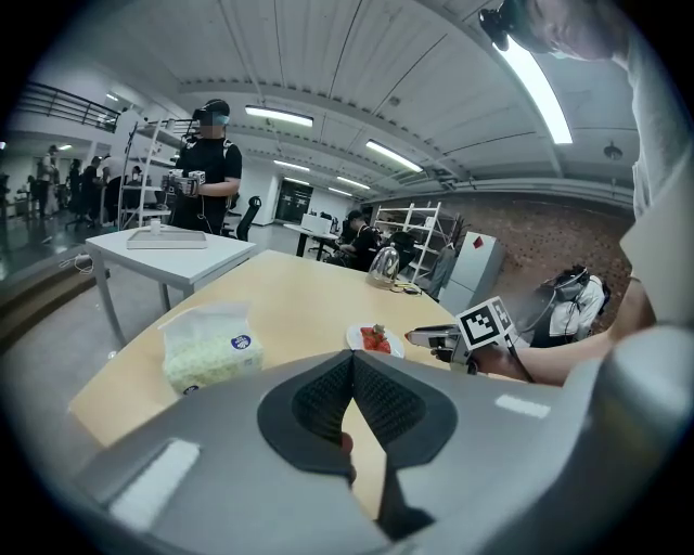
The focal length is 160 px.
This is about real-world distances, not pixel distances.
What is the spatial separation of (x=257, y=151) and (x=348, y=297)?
6.350 meters

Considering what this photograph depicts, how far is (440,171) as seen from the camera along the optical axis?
3.096 m

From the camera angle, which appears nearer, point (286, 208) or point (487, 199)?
point (487, 199)

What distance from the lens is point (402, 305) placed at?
0.693 m

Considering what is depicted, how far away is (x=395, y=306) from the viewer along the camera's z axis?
26.03 inches

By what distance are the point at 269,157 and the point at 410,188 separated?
469.6 cm

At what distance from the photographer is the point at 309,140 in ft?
11.130

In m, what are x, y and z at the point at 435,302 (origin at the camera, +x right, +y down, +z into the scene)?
(0.482, 0.169, 0.843)

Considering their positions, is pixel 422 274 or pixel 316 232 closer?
pixel 316 232

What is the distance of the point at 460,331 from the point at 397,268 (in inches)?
22.93

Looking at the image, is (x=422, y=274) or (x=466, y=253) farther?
(x=422, y=274)

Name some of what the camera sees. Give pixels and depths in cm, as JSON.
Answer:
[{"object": "person", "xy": [211, 163], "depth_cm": 76.1}, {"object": "plate", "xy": [355, 338], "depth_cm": 37.5}]

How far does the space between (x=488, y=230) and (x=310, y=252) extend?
408.6cm

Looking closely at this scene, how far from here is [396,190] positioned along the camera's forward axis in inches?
194.58

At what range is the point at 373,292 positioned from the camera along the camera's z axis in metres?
0.746

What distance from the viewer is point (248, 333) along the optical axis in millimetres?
206

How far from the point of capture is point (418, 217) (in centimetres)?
419.6

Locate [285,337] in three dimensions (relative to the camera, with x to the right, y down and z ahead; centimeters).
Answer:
(-13.7, 14.2, 32.9)
